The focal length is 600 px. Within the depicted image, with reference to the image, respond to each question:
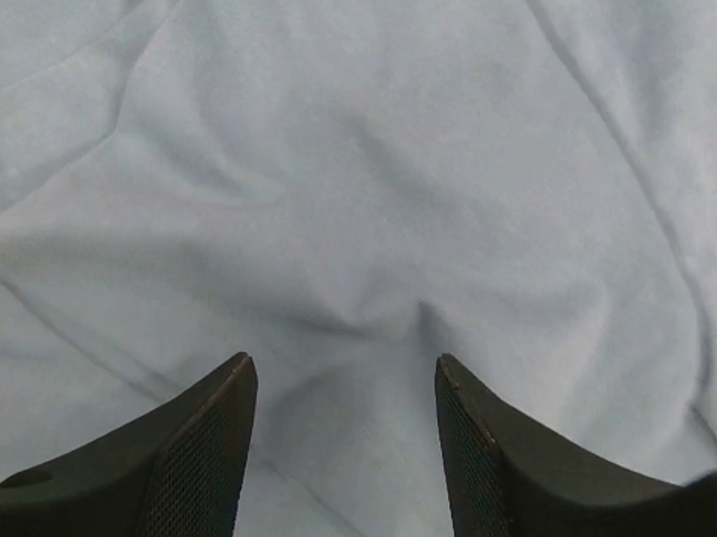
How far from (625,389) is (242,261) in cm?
13.9

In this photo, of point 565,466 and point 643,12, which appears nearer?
point 565,466

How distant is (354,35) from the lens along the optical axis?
0.603 feet

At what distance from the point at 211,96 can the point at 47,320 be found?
80 mm

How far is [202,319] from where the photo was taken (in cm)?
17.7

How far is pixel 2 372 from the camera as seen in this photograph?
0.167 m

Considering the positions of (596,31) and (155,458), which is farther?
(596,31)

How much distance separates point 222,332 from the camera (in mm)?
178

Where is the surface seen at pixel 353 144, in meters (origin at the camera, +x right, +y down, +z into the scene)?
(-0.002, -0.038, 0.185)

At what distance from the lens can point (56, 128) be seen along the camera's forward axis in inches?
6.62

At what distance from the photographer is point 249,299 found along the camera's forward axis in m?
0.180

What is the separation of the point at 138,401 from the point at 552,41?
0.173 m

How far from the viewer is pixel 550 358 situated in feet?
0.656

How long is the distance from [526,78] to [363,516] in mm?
152

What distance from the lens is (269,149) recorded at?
18.0cm

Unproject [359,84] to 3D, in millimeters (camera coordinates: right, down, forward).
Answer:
(0, -56, 185)

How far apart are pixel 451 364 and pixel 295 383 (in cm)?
6.6

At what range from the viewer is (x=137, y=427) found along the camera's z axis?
9.6 centimetres

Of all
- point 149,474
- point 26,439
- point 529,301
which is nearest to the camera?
point 149,474

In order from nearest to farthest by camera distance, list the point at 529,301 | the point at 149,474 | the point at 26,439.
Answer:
the point at 149,474
the point at 26,439
the point at 529,301

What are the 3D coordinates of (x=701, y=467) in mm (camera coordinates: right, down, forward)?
(127, 74, 213)

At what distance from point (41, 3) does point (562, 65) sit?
0.158m

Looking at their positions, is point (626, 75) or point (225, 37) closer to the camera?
point (225, 37)
